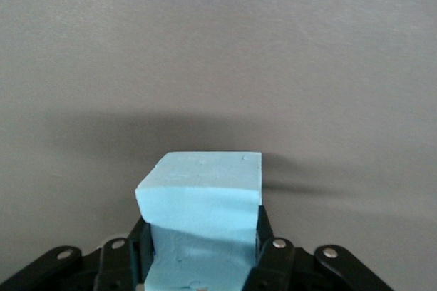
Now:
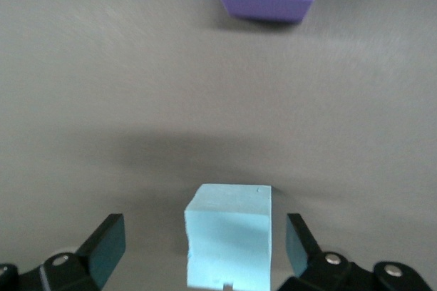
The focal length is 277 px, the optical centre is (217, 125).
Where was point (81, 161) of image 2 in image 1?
[5, 121]
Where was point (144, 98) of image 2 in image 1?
[78, 34]
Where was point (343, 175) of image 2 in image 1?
[331, 125]
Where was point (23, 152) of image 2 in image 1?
out of view
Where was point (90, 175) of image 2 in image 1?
[19, 138]
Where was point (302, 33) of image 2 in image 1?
out of view
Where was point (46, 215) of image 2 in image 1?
out of view
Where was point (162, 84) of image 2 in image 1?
[100, 15]
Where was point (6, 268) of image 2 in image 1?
on the gripper
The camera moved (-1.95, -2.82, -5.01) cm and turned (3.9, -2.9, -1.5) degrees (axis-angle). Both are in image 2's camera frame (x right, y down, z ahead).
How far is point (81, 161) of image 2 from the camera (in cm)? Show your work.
Same point in image 1: (5, 121)
Lens distortion: small
Without the rotation = (5, 121) rotated by (-3.9, 2.9, 1.5) degrees = (26, 134)
Parallax in x = 26 - 81 = -55 px
Pixels from centre = 26 - 217 = -191 px
Depth = (focal length × move right - pixels from centre × move ahead) / parallax = (277 × (-1.95) - (-191) × (-5.01)) / (-55) = (-540.15 - 956.91) / (-55) = -1497.06 / (-55) = 27.2 cm
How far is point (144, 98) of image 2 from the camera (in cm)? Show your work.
Same point in image 1: (78, 34)
Lens distortion: small
Without the rotation = (78, 34) rotated by (-3.9, 2.9, 1.5) degrees = (100, 53)
Parallax in y = 53 - 98 = -45 px
Pixels from centre = 53 - 125 = -72 px
Depth = (focal length × move down - pixels from centre × move ahead) / parallax = (277 × (-2.82) - (-72) × (-5.01)) / (-45) = (-781.14 - 360.72) / (-45) = -1141.86 / (-45) = 25.4 cm
